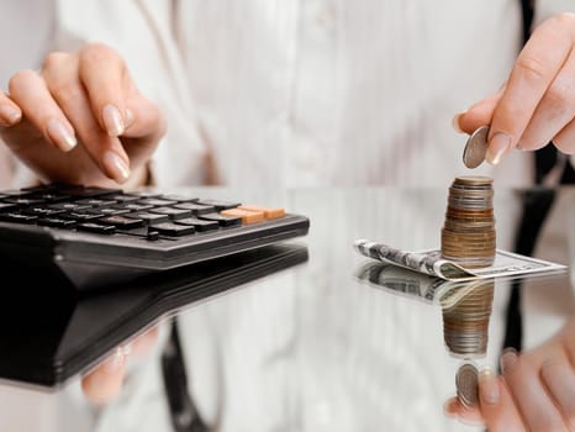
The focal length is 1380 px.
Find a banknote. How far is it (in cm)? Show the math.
Location: (453, 268)
Opposite edges: (357, 251), (564, 268)
Size in the image = √((564 - 357)² + (268 - 251)²) = 208 px
Physical size ≈ 9.6 cm
Distance from the camera = focal length · physical size / size in the image = 1380 · 9.6 / 208 = 63.7 cm
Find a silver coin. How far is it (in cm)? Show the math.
Location: (476, 147)
Opposite edges: (469, 167), (484, 126)
Size in the image = √((484 - 469)² + (167 - 126)²) = 44 px
Physical size ≈ 2.0 cm
Distance from the camera = focal length · physical size / size in the image = 1380 · 2.0 / 44 = 62.7 cm
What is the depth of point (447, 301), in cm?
58.4
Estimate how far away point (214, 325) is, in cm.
54.8
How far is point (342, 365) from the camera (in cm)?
50.7
